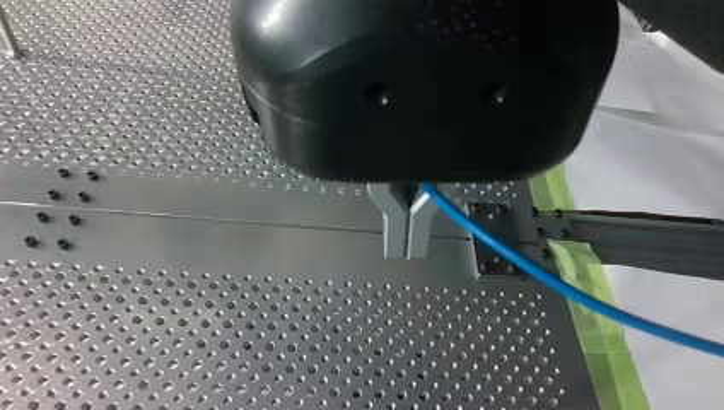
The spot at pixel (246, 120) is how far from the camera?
Around 64.7 centimeters.
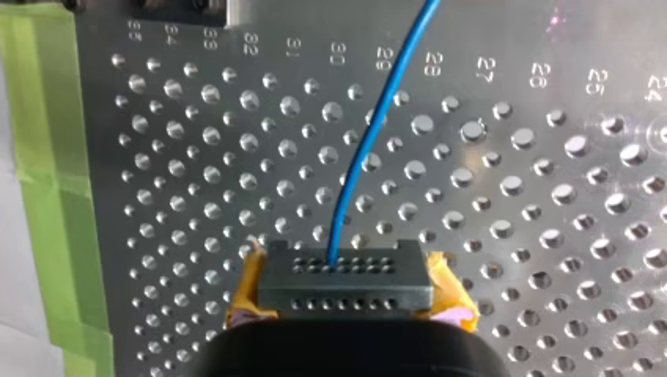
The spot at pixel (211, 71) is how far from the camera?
Around 21.9 centimeters.
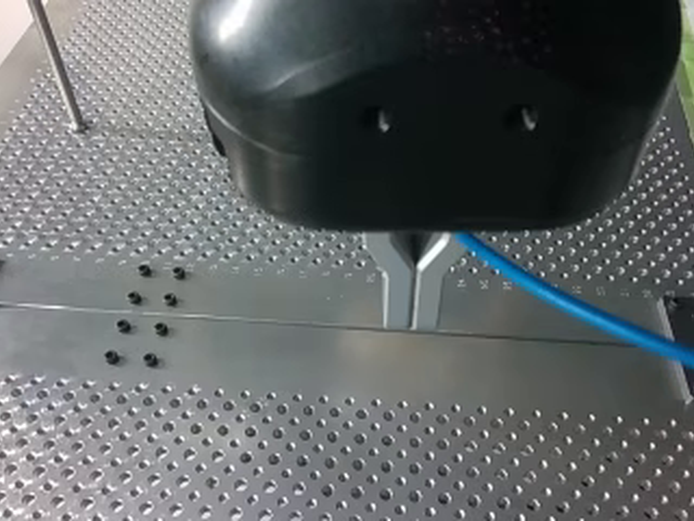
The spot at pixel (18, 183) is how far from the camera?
Around 65.6 centimeters.
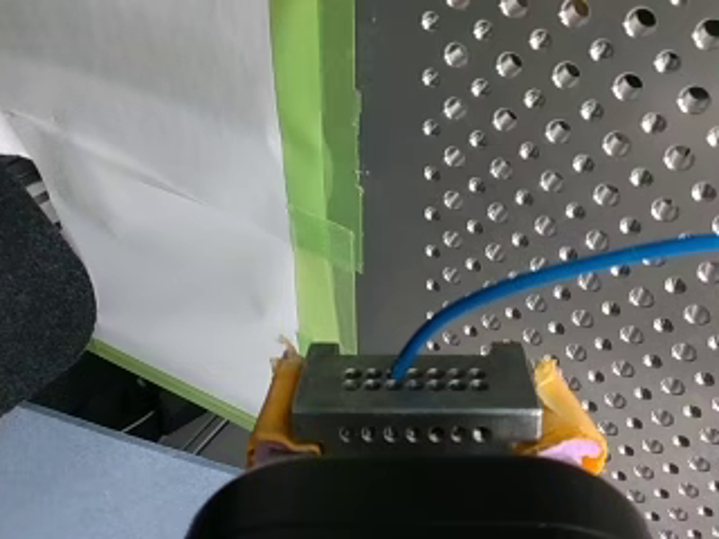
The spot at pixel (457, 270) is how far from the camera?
Around 30.3 centimeters.
